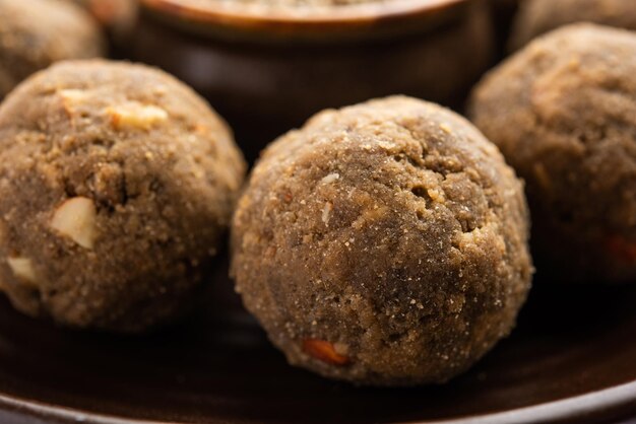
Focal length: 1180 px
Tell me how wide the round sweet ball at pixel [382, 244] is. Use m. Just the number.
0.043
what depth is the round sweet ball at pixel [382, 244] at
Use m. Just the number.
0.163
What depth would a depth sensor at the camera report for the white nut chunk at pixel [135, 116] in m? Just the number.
0.181
